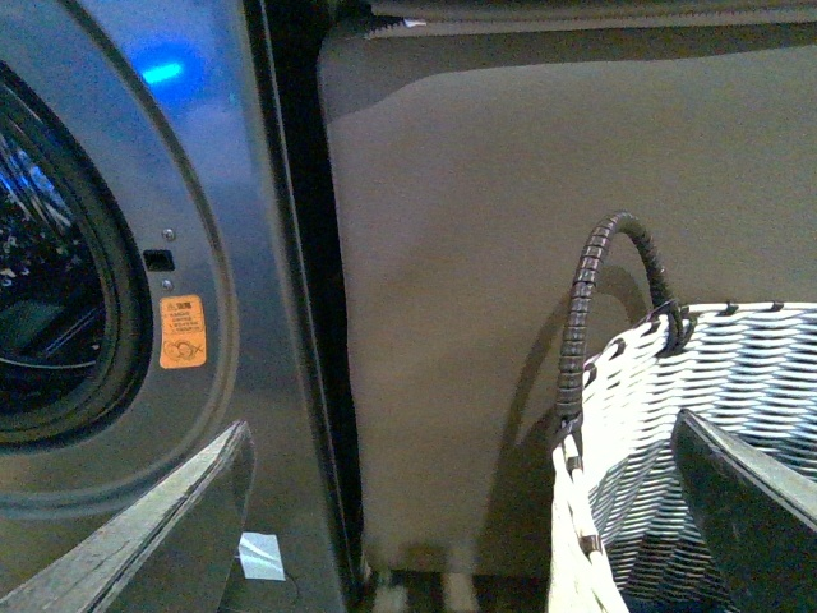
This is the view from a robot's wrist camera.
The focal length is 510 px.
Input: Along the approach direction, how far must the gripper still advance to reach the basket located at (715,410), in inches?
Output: 8.9 in.
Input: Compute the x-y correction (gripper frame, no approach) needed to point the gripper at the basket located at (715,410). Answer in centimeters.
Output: Right by 22.9 cm, then down by 19.2 cm.
